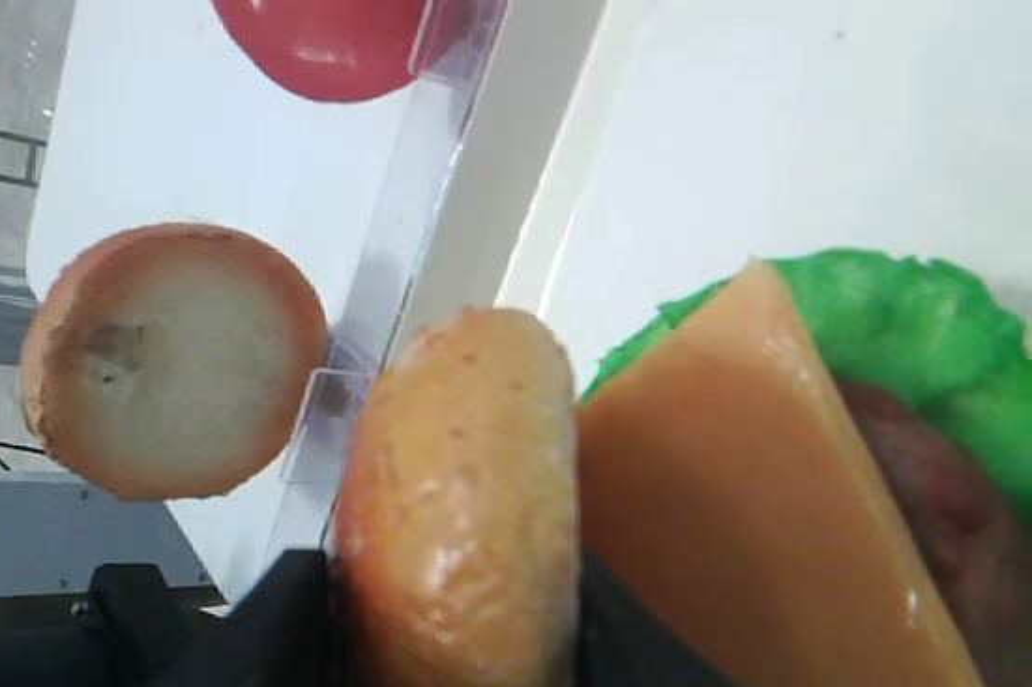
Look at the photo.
A grasp on the small pale bun seen at (176, 341) requires a jaw opening of about 91 millimeters.
The meat patty is at a depth of 124 millimeters.
In camera coordinates, the small pale bun seen at (176, 341) has a depth of 289 millimeters.
A straight line from the small pale bun seen at (176, 341) to the meat patty seen at (963, 523) would be 228 millimeters long.
